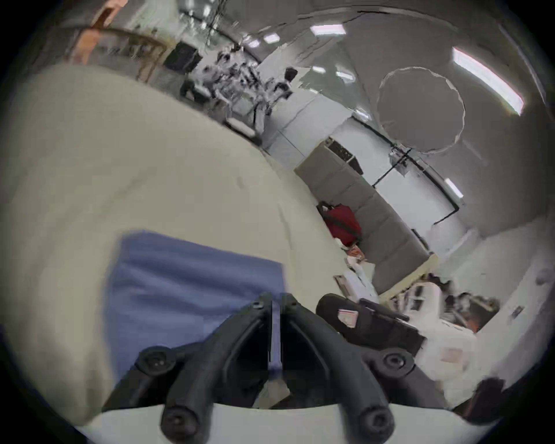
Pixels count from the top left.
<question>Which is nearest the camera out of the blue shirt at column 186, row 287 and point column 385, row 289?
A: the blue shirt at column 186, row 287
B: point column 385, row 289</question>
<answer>A</answer>
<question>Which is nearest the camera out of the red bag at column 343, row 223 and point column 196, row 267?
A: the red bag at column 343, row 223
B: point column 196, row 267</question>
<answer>B</answer>
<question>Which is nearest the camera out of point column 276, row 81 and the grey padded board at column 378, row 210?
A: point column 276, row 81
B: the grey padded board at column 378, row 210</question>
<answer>B</answer>
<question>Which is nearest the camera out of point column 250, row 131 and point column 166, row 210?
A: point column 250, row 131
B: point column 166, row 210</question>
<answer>B</answer>
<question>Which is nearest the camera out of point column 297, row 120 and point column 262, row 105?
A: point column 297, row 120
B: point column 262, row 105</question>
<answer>B</answer>
